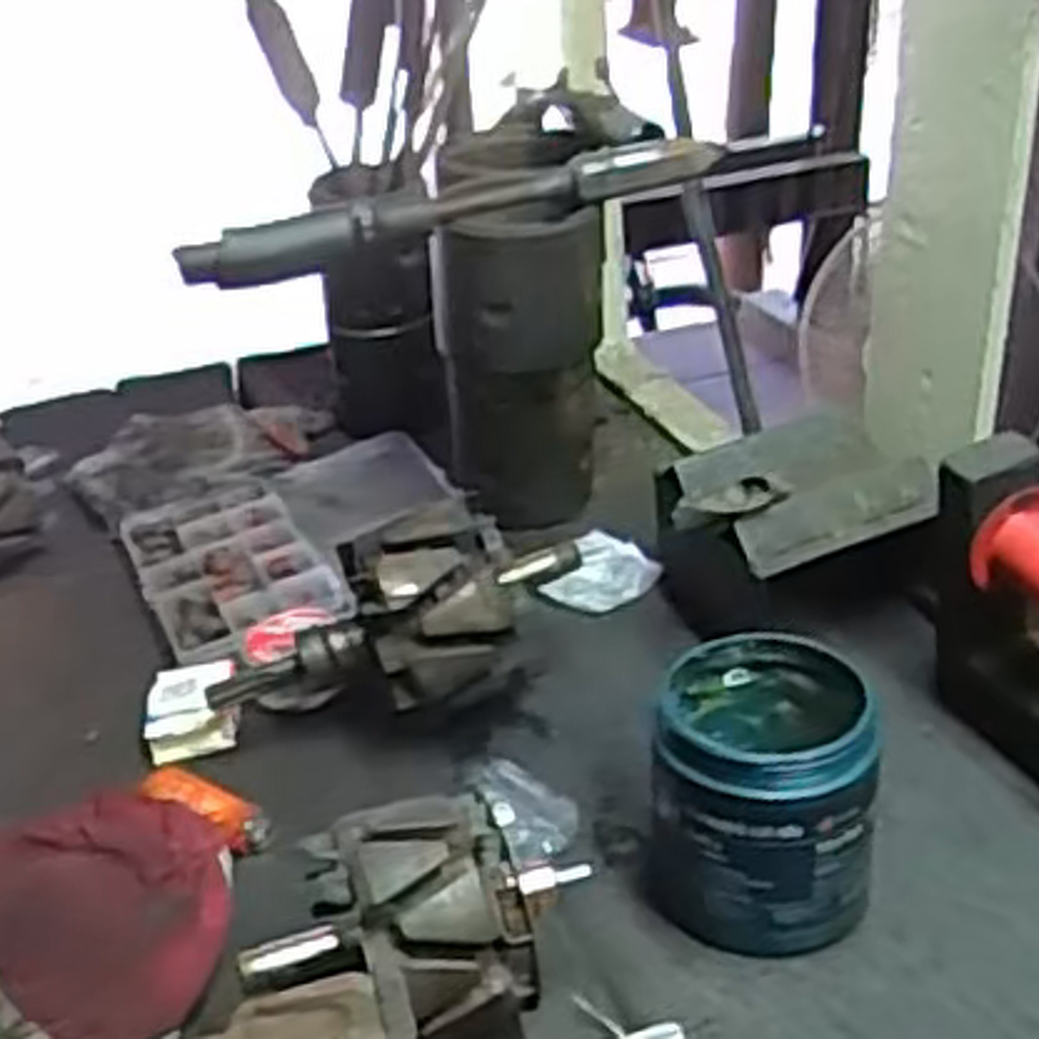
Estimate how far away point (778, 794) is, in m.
0.57
